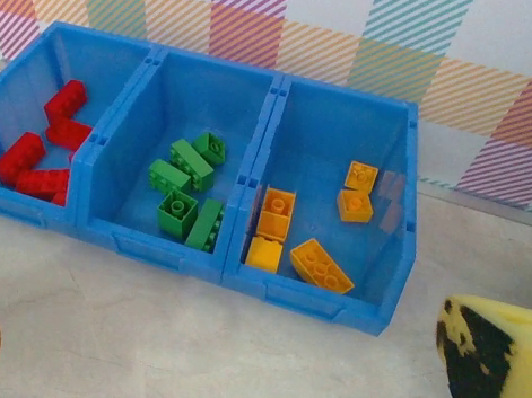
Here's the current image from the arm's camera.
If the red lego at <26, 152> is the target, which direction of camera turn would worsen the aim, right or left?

right

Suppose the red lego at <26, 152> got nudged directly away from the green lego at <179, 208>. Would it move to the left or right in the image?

left

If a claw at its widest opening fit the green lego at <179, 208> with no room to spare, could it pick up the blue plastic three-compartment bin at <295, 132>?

no

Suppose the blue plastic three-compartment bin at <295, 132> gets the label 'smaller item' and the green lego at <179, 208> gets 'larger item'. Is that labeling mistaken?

yes

